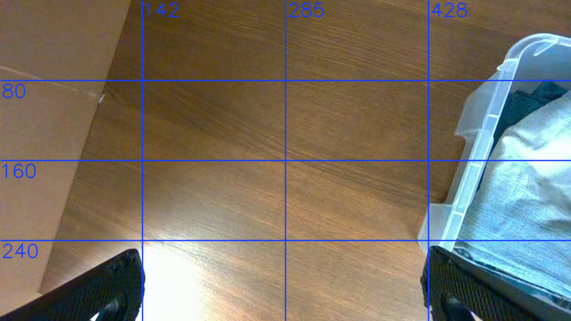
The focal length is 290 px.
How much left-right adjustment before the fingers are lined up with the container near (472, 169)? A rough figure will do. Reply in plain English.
The left-right offset of the container near (472, 169) with respect to the end effector is 192 mm right.
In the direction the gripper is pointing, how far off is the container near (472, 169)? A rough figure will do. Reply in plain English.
The gripper's remaining advance to be level with the container near (472, 169) is 194 mm.
